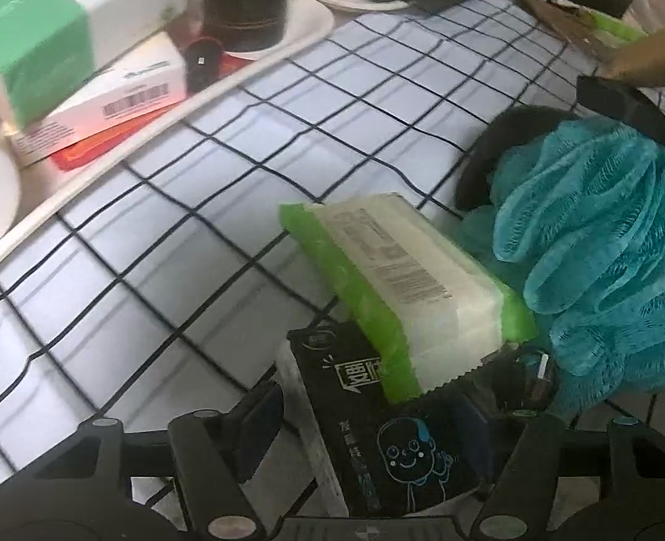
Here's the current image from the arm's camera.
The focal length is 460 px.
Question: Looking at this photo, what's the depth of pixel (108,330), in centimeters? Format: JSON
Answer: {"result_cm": 17.7}

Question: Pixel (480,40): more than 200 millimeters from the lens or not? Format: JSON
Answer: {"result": true}

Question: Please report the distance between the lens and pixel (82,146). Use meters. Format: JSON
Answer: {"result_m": 0.224}

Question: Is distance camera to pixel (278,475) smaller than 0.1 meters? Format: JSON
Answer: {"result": false}

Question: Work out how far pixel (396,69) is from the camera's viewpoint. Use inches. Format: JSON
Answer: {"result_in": 12.3}

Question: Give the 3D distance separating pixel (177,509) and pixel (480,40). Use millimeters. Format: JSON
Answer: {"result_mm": 415}

